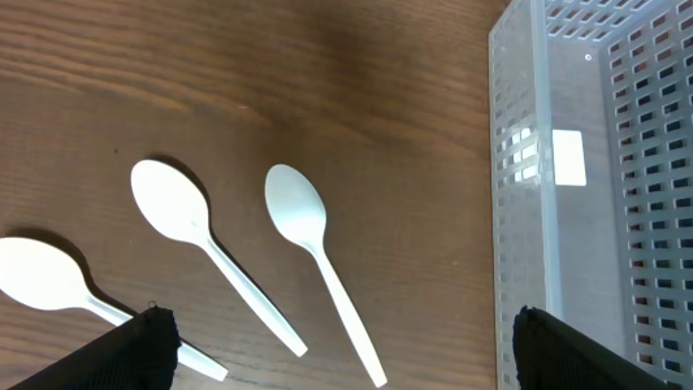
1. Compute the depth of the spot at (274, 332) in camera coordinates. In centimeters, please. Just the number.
29.0
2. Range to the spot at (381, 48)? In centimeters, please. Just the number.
33.6
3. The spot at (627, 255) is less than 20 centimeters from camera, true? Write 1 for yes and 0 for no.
0
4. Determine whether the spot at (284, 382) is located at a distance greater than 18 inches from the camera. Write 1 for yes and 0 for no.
0
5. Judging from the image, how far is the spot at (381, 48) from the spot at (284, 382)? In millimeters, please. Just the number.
258
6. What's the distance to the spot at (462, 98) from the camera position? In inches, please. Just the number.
13.3
